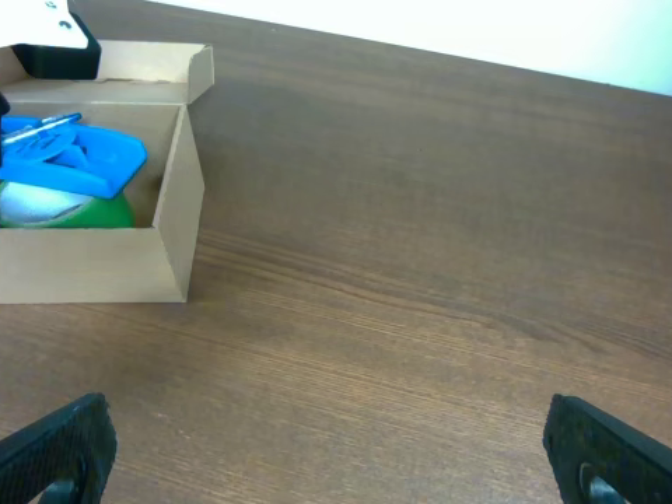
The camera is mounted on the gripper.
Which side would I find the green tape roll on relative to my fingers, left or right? left
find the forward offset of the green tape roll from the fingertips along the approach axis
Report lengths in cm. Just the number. 24.9
